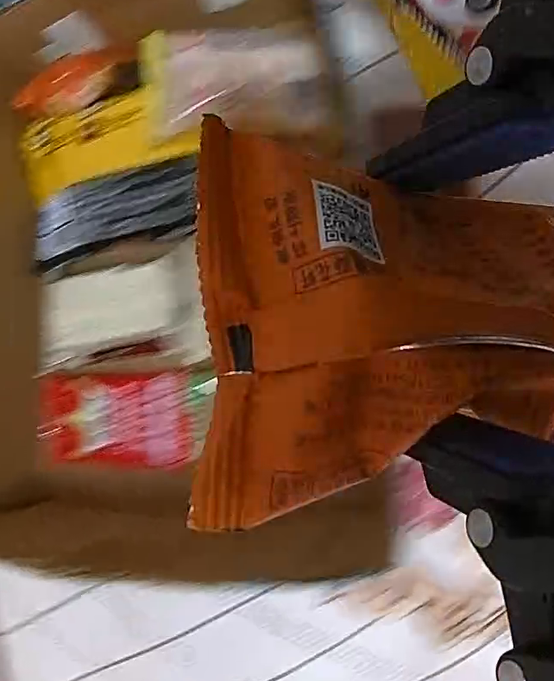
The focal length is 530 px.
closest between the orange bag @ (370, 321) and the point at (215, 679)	The orange bag @ (370, 321).
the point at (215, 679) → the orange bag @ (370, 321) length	0.34 meters.
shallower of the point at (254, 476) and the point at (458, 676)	The point at (254, 476).
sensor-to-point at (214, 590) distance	0.33 meters.
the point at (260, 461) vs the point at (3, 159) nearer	The point at (260, 461).
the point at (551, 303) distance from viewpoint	0.11 meters.
